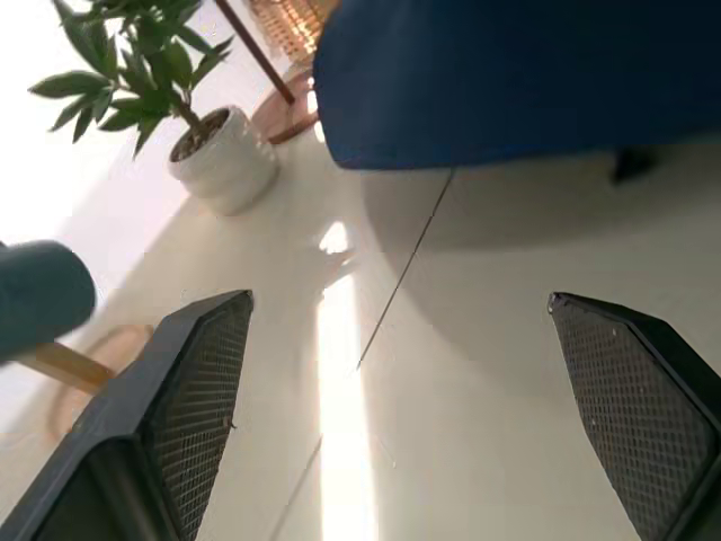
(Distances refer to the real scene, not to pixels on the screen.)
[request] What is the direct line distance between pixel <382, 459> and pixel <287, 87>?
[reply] 486 mm
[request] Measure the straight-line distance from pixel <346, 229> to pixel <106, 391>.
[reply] 333 mm
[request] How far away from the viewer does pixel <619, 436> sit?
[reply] 78 mm
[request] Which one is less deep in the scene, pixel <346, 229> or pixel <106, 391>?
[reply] pixel <106, 391>
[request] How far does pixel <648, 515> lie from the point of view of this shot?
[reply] 69 mm
